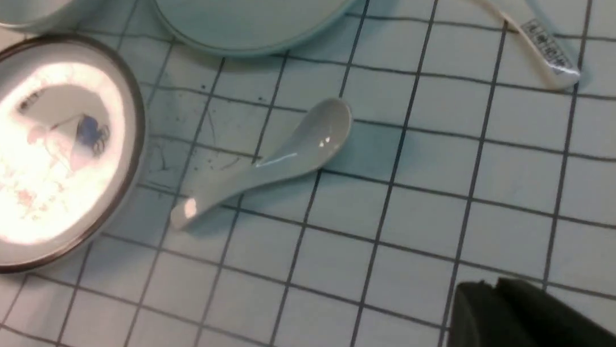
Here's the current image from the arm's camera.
1. How far back from the lens is pixel (550, 77)?
(1) 15.2 centimetres (2) 33.1 centimetres
2
2. camera to pixel (354, 40) distance pls
(1) 22.9 centimetres (2) 37.6 centimetres
2
3. What depth does the camera see the spoon @ (268, 164) at?
(1) 17.3 centimetres (2) 35.2 centimetres
2
4. Quick one: depth of pixel (465, 258)?
(1) 17.8 centimetres (2) 31.1 centimetres (3) 10.2 centimetres
2
5. How far from the camera would you say pixel (45, 232) is?
(1) 59.0 centimetres (2) 37.2 centimetres
2
